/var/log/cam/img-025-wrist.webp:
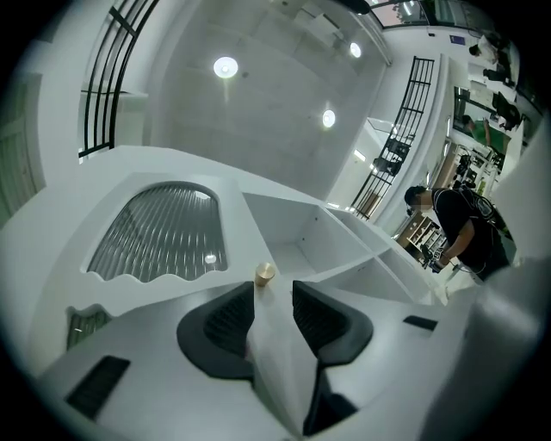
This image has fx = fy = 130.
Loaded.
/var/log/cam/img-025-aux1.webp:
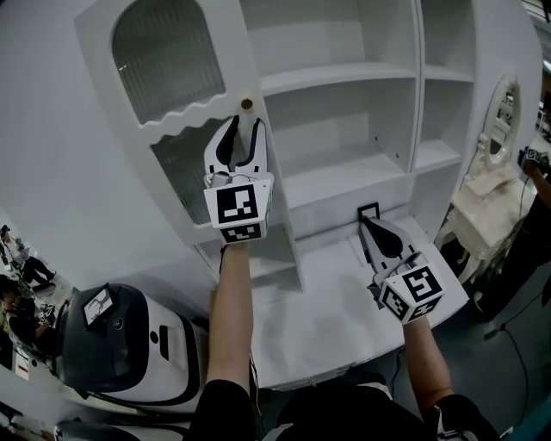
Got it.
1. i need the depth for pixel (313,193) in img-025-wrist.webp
572 cm
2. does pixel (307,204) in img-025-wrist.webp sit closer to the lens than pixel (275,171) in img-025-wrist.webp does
yes
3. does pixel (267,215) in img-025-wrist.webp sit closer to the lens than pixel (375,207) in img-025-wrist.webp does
yes
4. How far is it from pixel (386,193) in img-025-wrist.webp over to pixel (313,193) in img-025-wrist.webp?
296 cm
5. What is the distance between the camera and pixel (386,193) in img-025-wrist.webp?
336 cm
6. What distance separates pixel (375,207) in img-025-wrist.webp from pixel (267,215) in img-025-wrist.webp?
477 cm
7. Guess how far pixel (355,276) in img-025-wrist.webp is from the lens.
42 cm
